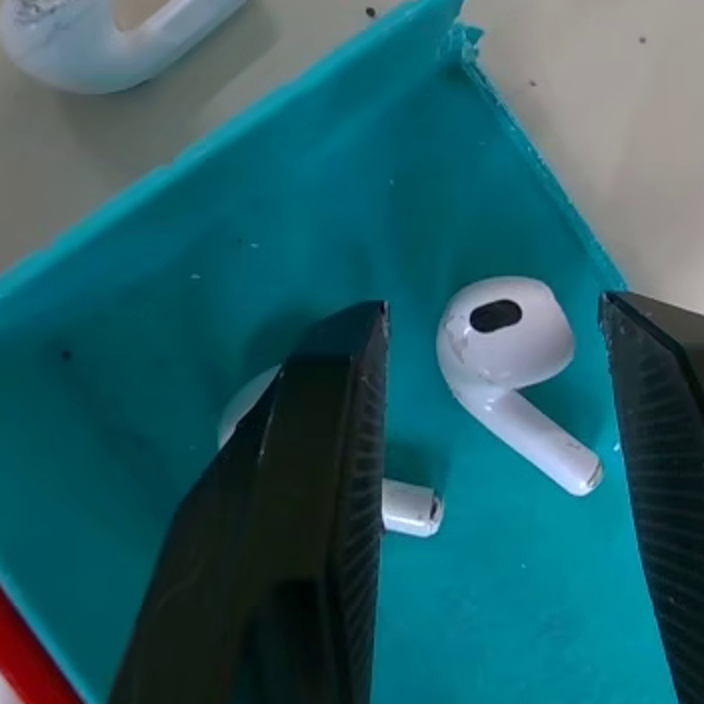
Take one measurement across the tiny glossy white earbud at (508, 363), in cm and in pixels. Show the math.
Actual span ≈ 3.2 cm
Edges: (491, 279), (530, 463)
Apparent span = sqrt((530 - 491)^2 + (463 - 279)^2) = 188 px
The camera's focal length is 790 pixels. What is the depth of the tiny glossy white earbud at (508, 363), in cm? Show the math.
Distance = focal length * actual span / apparent span = 790 * 3.2 / 188 = 13.4 cm
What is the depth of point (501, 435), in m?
0.134
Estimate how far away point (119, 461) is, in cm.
11.7
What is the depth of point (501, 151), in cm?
14.3
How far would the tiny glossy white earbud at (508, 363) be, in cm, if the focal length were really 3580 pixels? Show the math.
Distance = focal length * actual span / apparent span = 3580 * 3.2 / 188 = 60.9 cm
